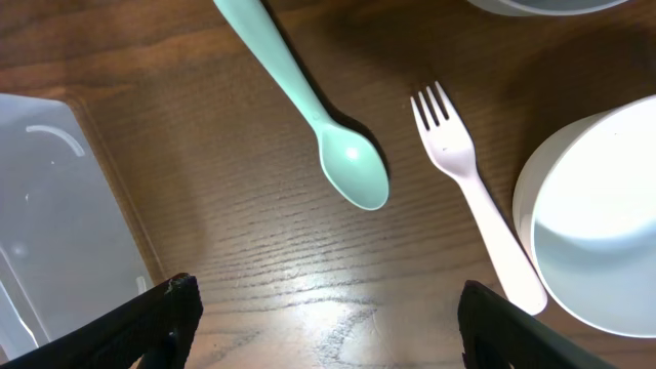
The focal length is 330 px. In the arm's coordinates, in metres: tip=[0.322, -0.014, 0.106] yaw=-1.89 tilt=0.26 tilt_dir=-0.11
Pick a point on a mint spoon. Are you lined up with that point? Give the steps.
Mint spoon: pixel (352, 163)
Going straight down, the gripper lands at: (335, 206)
Error right in the image ≈ 0.010 m
Error up in the image ≈ 0.028 m
Image right, in the arm's axes = (cos(yaw), sin(yaw)) = (cos(-1.89), sin(-1.89)) = (-0.314, -0.949)
Image up, in the arm's axes = (-sin(yaw), cos(yaw)) = (0.949, -0.314)
Move = error right × image right + error up × image up = 0.010 × (-0.314, -0.949) + 0.028 × (0.949, -0.314) = (0.023, -0.018) m
New position = tip + move = (0.322, -0.014) + (0.023, -0.018) = (0.345, -0.032) m
Length of the move = √(0.023² + (-0.018)²) = 0.029 m
Lined up (within 0.02 m)? 0.029 ≥ 0.02, so no
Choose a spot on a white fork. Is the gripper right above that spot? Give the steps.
White fork: pixel (445, 136)
Going straight down, the gripper lands at: (335, 206)
Error right in the image ≈ 0.063 m
Error up in the image ≈ 0.044 m
Image right, in the arm's axes = (cos(yaw), sin(yaw)) = (cos(-1.89), sin(-1.89)) = (-0.314, -0.949)
Image up, in the arm's axes = (-sin(yaw), cos(yaw)) = (0.949, -0.314)
Move = error right × image right + error up × image up = 0.063 × (-0.314, -0.949) + 0.044 × (0.949, -0.314) = (0.022, -0.074) m
New position = tip + move = (0.322, -0.014) + (0.022, -0.074) = (0.344, -0.088) m
Length of the move = √(0.022² + (-0.074)²) = 0.077 m
Lined up (within 0.02 m)? 0.077 ≥ 0.02, so no
